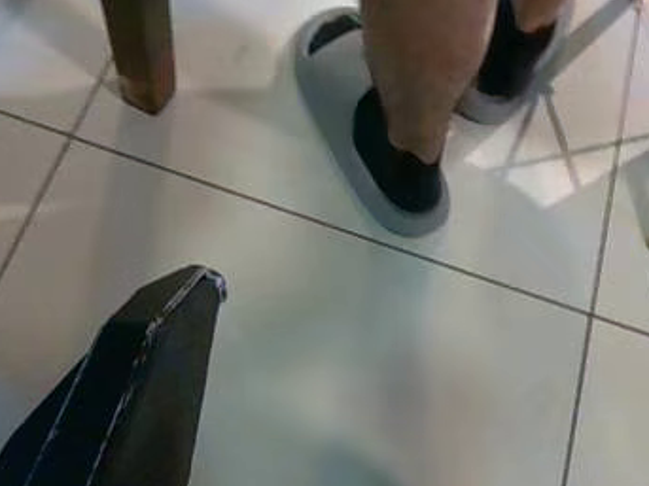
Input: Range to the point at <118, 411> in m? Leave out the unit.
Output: 0.078
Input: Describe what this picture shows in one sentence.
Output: A person wearing grey slides and black socks stands on a pale tiled floor near a brown furniture leg, with a dark gripper jaw reaching in from the lower left.
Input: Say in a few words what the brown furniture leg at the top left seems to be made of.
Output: Wood, by the look of it
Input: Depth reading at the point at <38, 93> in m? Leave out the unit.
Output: 0.833
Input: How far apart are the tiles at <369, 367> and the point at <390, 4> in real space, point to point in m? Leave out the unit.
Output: 0.380
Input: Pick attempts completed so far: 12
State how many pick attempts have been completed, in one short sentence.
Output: 12 pick attempts have been completed so far.
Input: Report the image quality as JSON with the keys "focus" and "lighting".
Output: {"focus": "slightly soft", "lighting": "indoor, uneven, with shadows and bright patches on the floor"}
